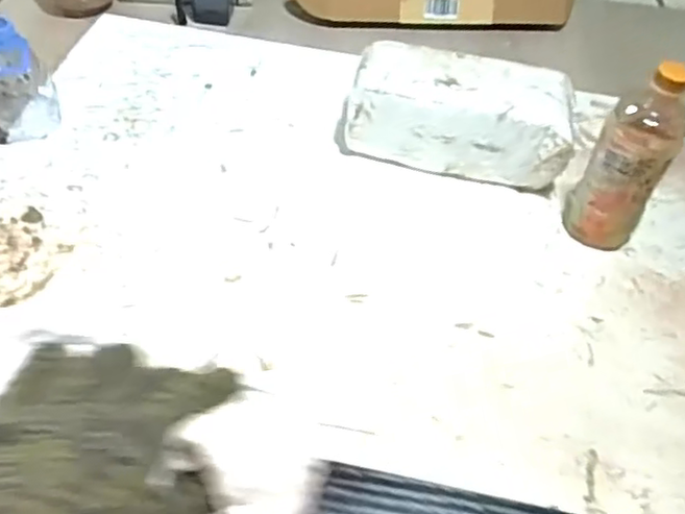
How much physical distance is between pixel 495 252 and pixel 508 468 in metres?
0.25

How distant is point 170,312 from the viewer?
0.65 metres

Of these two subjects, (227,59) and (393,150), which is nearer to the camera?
(393,150)

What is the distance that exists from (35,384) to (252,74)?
70.0cm

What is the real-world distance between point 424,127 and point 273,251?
224 millimetres

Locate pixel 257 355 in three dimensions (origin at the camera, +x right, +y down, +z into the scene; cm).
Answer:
(-7.6, 8.7, 62.3)

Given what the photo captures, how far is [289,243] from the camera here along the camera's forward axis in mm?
730

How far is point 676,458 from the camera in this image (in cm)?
58.9

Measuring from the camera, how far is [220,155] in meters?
0.81

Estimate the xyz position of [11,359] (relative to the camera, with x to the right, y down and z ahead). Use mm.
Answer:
(-164, 51, 343)

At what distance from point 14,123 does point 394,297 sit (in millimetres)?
492

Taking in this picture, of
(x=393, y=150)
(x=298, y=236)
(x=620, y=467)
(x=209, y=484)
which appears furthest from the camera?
(x=393, y=150)

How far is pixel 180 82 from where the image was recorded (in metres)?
0.91

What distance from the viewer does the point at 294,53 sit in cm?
100.2

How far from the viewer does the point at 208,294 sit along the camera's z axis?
66.8 cm

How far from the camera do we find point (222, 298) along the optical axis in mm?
665

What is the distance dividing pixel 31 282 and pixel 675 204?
708 mm

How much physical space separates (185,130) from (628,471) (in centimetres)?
59.3

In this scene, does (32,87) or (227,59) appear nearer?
(32,87)

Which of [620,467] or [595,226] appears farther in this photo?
[595,226]

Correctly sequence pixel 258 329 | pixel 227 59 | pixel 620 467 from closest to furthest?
pixel 620 467 → pixel 258 329 → pixel 227 59

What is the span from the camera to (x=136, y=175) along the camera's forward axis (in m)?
0.78

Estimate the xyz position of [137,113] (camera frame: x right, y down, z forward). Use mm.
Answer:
(-254, -177, 865)
